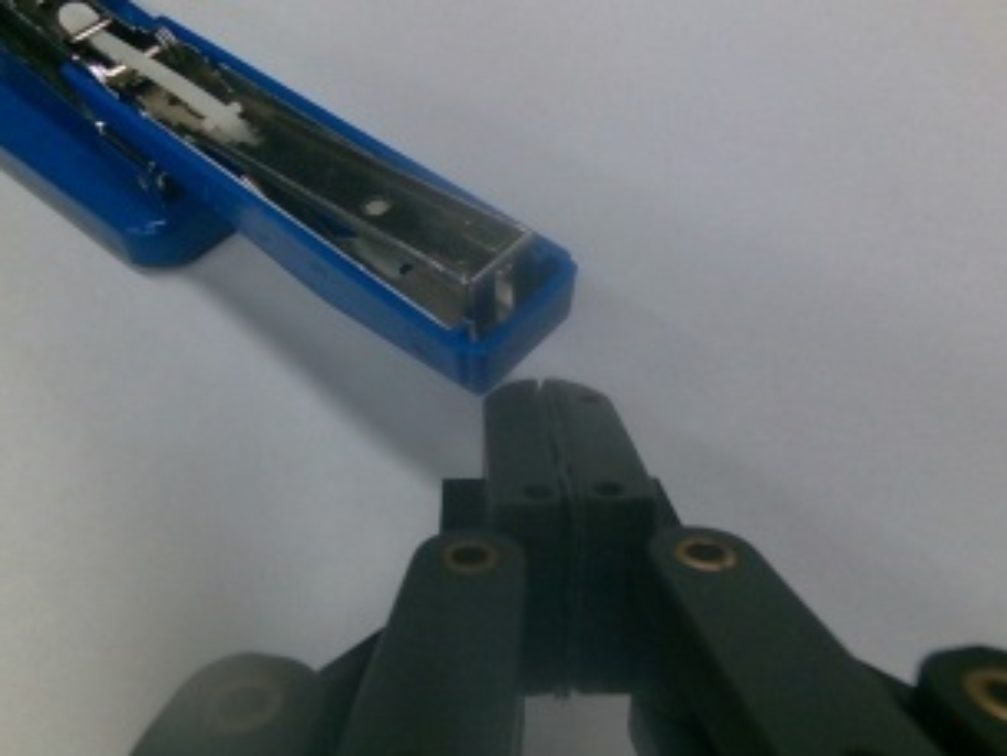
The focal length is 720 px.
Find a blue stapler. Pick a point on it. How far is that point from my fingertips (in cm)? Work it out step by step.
Where the fingertips would meet: at (533, 450), depth ~ 11.2 cm
Blue stapler: at (173, 150), depth ~ 13.1 cm
Ahead = object depth - fingertip depth = 13.1 - 11.2 = 1.9 cm
Right of the fingertips ~ -6.5 cm
Down from the fingertips ~ -5.4 cm
Straight-line distance = sqrt(ahead**2 + right**2 + down**2) = sqrt(1.9**2 + (-6.5)**2 + (-5.4)**2) = 8.7 cm
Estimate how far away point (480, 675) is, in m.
0.055
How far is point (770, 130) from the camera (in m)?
0.173
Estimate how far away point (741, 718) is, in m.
0.052
